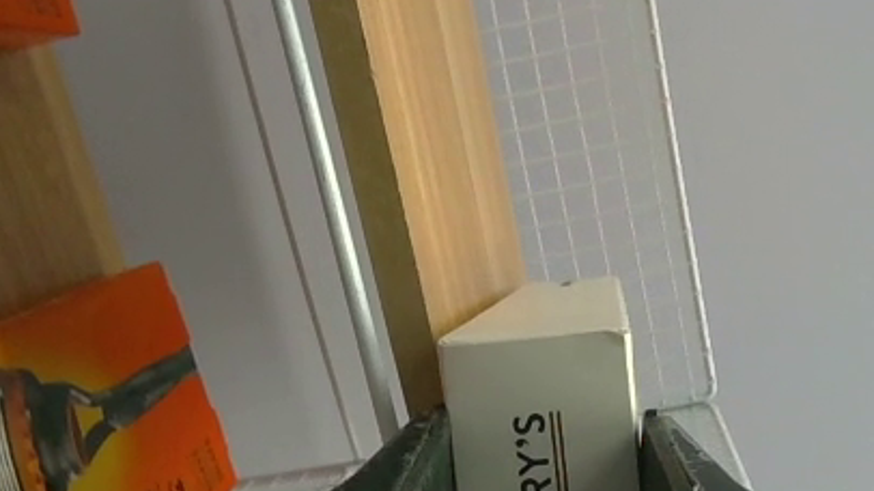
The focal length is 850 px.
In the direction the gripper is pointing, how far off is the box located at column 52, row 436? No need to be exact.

Looks like 0.05 meters.

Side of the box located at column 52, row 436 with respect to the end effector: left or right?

It's left for the box located at column 52, row 436.

